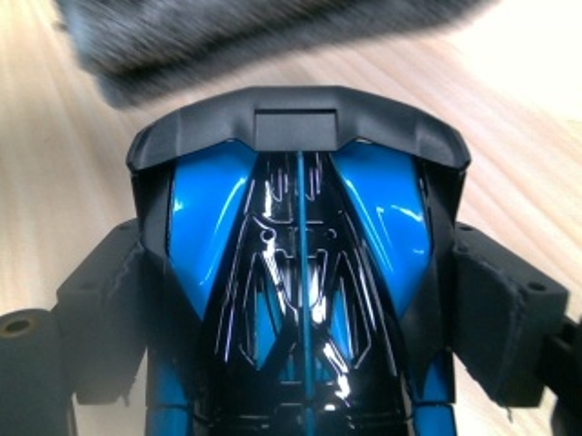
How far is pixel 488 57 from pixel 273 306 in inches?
9.21

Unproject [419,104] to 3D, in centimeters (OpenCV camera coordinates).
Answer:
(7.0, -6.3, 22.7)

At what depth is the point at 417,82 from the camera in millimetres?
235

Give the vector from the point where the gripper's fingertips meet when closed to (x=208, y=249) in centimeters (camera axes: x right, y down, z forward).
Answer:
(-1.4, -0.2, -3.9)

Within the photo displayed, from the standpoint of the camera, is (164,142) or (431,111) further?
(431,111)

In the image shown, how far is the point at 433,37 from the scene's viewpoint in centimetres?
25.5

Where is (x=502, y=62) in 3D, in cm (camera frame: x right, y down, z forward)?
(12.1, -9.0, 23.9)

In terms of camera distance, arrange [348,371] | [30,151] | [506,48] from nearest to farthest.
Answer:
[348,371] < [30,151] < [506,48]

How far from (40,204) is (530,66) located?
0.28 m

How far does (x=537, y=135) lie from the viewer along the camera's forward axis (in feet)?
0.69

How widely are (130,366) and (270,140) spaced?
1.99 inches

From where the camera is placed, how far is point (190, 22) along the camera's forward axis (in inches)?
4.78

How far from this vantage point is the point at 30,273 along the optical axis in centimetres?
18.2

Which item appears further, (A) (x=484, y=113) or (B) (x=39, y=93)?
(B) (x=39, y=93)

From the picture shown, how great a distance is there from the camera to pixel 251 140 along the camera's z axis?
78 mm

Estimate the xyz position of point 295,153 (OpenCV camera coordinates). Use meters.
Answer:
(0.001, -0.013, 0.078)

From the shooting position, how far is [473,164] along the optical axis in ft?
0.67

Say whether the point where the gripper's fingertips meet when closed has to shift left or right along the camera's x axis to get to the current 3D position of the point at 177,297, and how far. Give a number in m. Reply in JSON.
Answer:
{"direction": "left", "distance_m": 0.019}

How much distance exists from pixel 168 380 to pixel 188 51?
0.10 meters

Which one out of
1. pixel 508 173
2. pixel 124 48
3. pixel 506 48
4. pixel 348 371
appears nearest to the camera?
pixel 348 371

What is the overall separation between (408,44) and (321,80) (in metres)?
0.06

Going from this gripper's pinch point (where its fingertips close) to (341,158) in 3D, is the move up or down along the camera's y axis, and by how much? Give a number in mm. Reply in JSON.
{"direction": "up", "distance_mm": 20}

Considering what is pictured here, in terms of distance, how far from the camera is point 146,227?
0.247 ft

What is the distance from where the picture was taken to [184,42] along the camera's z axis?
12.3 cm

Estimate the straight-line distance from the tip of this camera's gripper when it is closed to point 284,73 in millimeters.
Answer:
165

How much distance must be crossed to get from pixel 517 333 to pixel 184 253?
0.186 feet

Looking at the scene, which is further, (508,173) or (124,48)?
(508,173)
